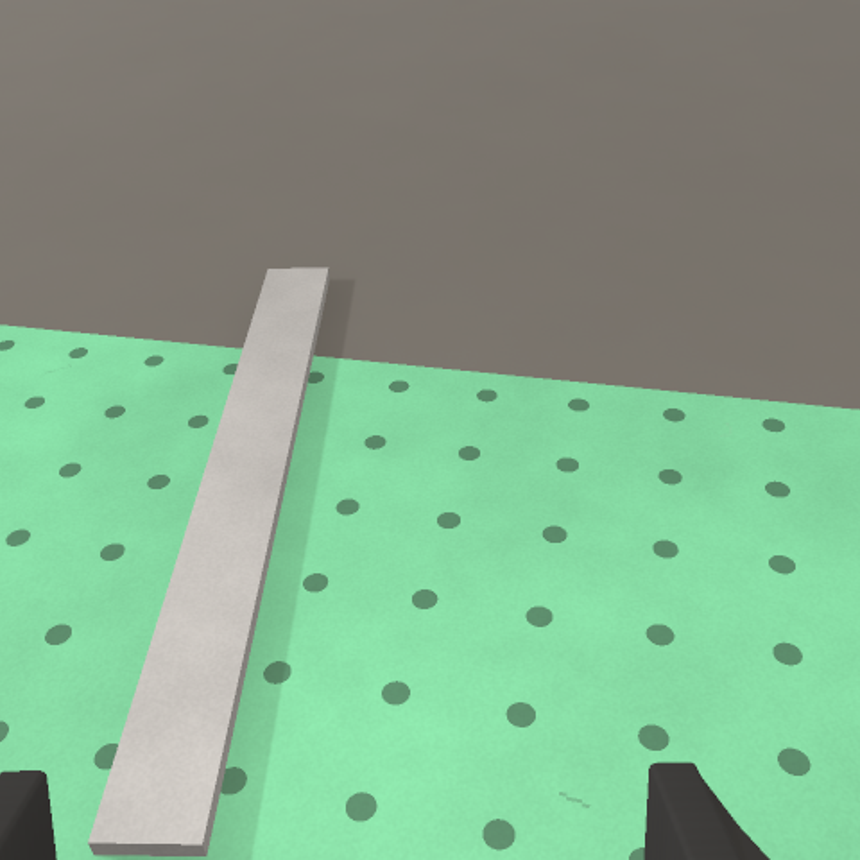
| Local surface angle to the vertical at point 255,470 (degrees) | 90° |
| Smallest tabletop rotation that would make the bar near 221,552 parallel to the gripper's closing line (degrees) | 87° |
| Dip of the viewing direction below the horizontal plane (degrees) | 39° |
